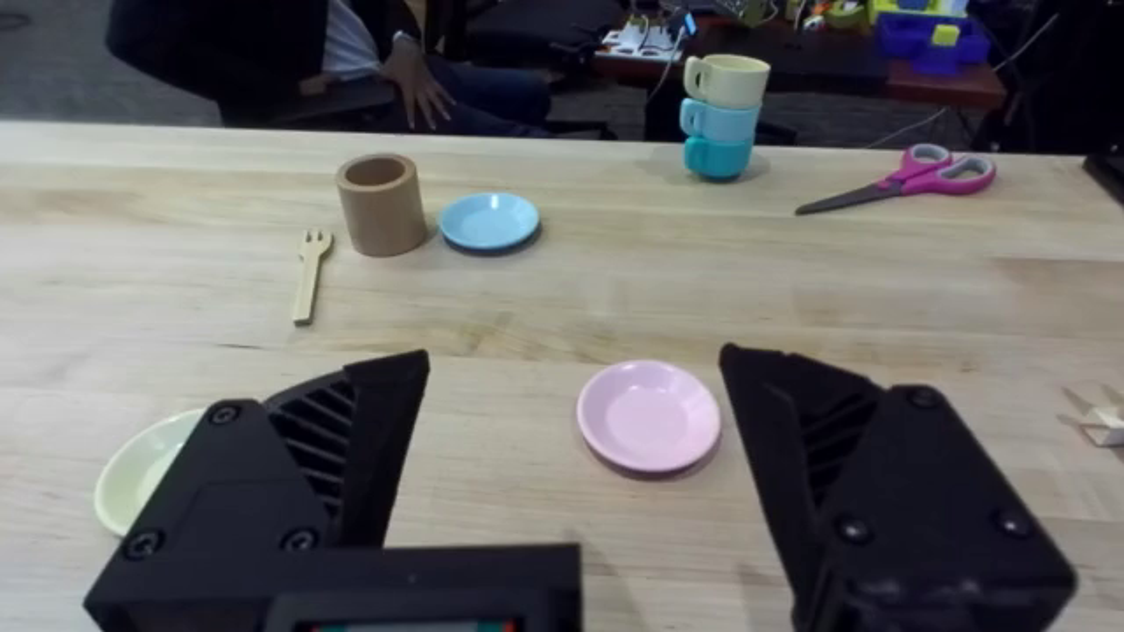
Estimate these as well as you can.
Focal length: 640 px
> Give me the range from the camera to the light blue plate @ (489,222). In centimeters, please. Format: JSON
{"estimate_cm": 52}
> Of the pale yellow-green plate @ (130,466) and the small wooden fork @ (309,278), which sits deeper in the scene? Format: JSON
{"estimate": "small wooden fork"}
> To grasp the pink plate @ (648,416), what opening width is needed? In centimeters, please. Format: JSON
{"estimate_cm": 8}
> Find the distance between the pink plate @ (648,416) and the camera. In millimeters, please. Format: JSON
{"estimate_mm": 363}
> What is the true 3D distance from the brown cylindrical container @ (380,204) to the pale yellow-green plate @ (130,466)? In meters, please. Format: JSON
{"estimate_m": 0.22}
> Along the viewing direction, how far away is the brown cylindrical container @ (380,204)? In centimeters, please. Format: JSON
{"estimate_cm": 46}
